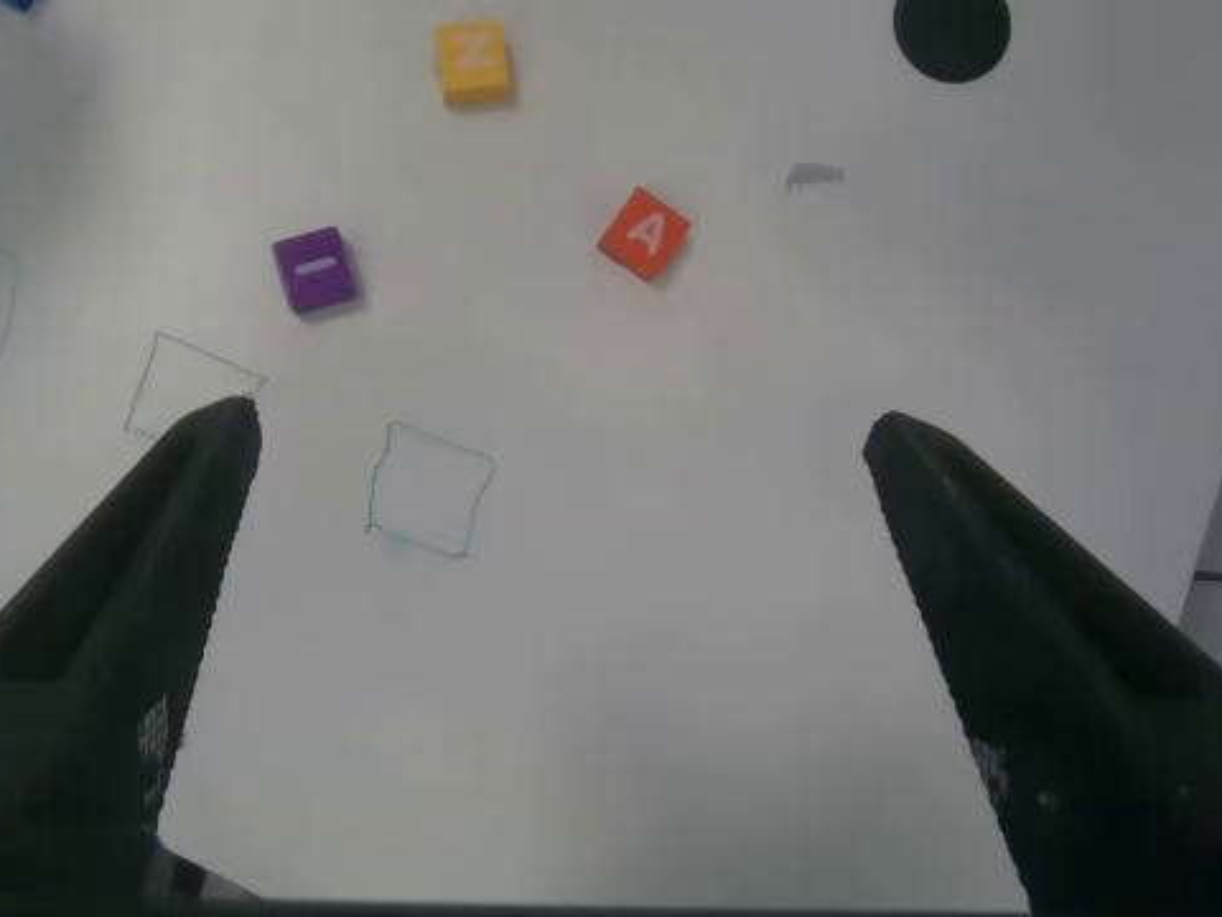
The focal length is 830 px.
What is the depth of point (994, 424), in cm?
39.4
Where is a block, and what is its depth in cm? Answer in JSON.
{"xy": [472, 47], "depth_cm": 36.4}
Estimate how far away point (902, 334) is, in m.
0.39
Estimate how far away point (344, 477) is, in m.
0.37
